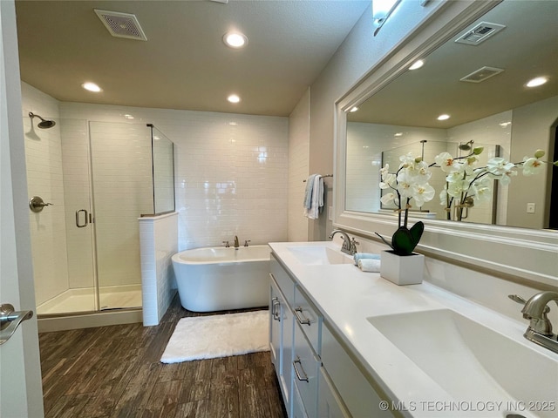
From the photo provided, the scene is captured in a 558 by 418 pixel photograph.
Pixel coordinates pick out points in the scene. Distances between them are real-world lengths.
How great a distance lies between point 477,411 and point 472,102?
101 cm

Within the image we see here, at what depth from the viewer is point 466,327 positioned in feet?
2.25

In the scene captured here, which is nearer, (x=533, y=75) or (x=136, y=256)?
(x=533, y=75)

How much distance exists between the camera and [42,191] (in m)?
2.61

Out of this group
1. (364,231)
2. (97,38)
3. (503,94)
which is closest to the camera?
(503,94)

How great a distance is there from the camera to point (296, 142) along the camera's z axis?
119 inches

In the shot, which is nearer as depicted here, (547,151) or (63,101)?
(547,151)

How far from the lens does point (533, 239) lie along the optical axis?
0.67 meters

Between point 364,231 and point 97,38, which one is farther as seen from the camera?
point 97,38

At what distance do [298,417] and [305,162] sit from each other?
2251mm

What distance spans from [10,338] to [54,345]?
2.12 metres

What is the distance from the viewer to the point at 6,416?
22.6 inches

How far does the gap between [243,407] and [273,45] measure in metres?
2.57

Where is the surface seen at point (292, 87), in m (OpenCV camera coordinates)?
(0.15, -1.33, 2.47)

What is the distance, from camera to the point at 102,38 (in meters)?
1.73

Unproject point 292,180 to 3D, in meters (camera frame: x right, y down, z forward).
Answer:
(0.19, -0.41, 3.25)

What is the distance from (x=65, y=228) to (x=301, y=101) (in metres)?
3.38

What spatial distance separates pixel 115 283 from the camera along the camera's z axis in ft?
9.96

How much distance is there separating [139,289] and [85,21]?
9.55 feet

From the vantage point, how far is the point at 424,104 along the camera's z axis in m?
1.14

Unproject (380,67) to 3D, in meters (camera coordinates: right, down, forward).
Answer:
(0.59, -0.82, 1.32)

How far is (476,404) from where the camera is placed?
42 cm

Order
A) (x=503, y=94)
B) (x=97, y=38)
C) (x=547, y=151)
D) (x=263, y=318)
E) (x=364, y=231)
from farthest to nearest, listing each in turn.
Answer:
(x=263, y=318) > (x=97, y=38) > (x=364, y=231) > (x=503, y=94) > (x=547, y=151)
